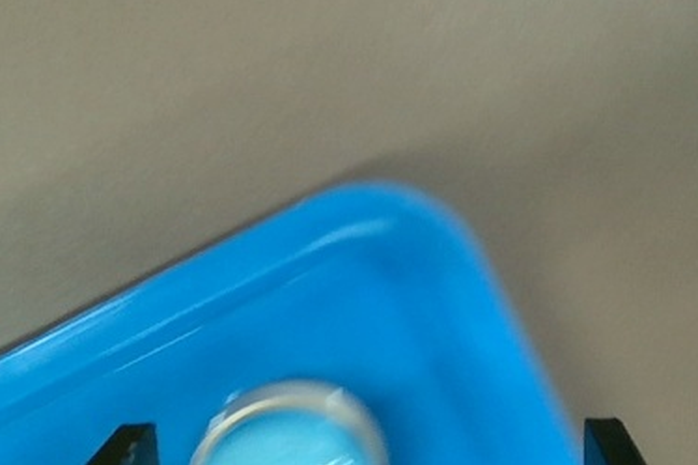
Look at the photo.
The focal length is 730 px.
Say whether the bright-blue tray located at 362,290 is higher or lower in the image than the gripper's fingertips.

The bright-blue tray located at 362,290 is higher in the image.

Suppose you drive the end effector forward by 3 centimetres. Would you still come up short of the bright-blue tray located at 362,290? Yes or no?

Yes.

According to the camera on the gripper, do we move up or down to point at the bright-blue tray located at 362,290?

Shift up, then it points at the bright-blue tray located at 362,290.

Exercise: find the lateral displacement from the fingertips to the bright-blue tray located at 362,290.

It's 0.7 centimetres to the left.

